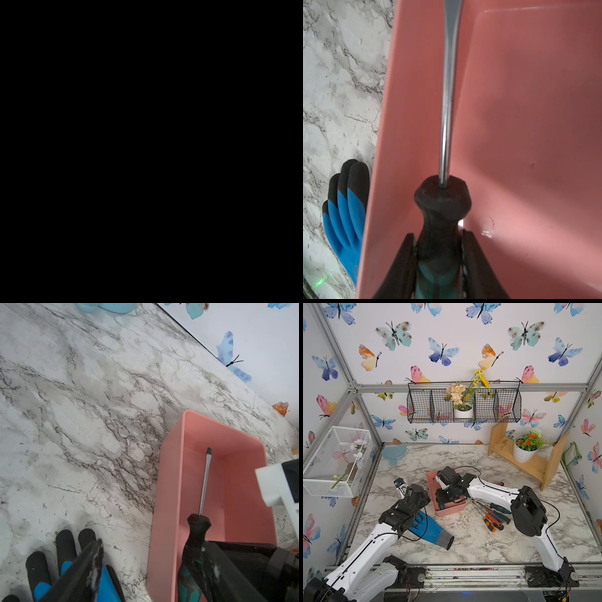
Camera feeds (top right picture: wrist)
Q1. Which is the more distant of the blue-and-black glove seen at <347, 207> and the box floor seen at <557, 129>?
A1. the blue-and-black glove

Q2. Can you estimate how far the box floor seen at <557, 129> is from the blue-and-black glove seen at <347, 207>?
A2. ~191 mm

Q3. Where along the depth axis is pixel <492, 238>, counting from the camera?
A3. ~144 mm

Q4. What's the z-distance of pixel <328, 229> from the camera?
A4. ~174 mm

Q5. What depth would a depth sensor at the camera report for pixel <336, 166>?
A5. ~199 mm

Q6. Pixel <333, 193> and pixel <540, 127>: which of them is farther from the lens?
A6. pixel <333, 193>

